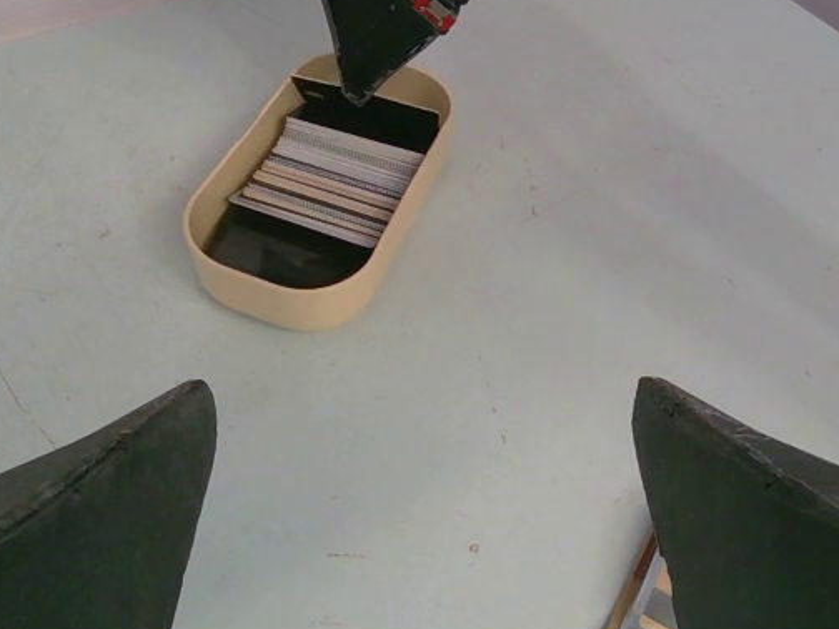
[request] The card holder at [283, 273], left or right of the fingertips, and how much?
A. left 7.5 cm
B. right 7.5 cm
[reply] A
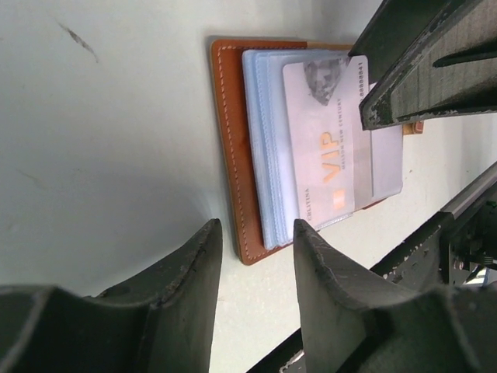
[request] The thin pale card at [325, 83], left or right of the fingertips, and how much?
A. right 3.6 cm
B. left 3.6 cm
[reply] A
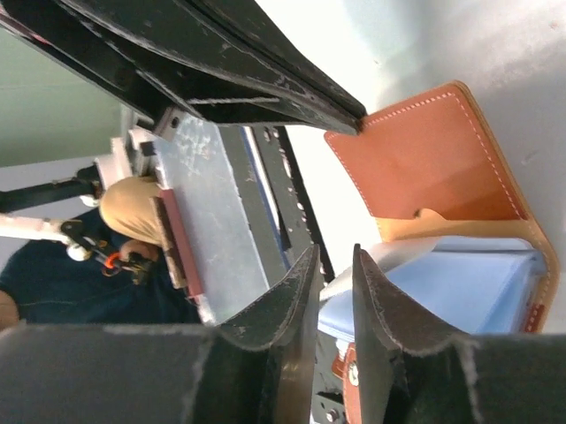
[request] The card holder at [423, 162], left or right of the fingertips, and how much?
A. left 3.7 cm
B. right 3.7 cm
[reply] B
